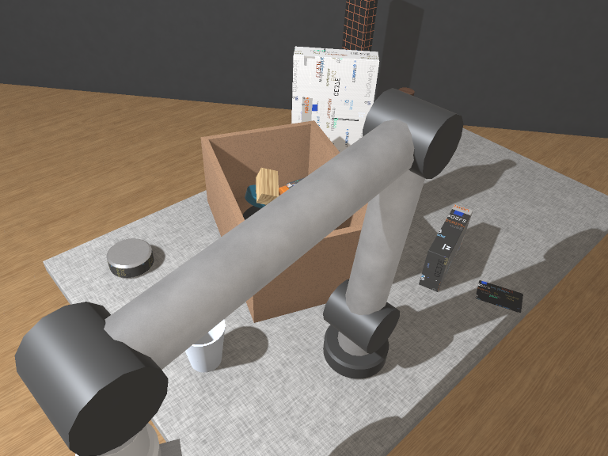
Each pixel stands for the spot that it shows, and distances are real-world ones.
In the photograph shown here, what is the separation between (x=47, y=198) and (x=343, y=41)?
1660 mm

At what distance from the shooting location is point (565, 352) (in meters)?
1.884

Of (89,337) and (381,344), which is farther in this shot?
(381,344)

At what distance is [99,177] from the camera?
8.600 ft

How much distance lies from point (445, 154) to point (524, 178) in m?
0.798

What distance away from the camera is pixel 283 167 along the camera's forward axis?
1.159 m

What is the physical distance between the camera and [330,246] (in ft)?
2.743

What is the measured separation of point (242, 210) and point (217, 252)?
688 mm

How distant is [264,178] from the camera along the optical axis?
0.961m

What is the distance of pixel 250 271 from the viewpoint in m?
0.448

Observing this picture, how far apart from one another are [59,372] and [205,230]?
0.719 metres

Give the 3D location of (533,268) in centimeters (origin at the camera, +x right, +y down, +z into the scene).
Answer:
(48.1, 8.5, 102.9)

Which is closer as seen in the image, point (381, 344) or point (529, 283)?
point (381, 344)

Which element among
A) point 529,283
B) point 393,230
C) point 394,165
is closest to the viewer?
point 394,165

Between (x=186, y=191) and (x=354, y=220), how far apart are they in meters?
1.728

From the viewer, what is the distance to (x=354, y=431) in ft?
2.438

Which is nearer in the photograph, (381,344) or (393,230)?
(393,230)

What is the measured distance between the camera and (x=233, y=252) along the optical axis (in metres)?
0.447

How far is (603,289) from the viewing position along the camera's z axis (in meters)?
2.149

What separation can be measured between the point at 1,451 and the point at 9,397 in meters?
0.188

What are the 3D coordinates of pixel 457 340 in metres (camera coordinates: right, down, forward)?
(0.274, 0.200, 0.881)

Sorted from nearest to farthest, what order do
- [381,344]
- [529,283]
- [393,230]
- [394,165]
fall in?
[394,165]
[393,230]
[381,344]
[529,283]

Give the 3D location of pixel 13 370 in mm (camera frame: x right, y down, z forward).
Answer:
(-1015, 497, 1732)
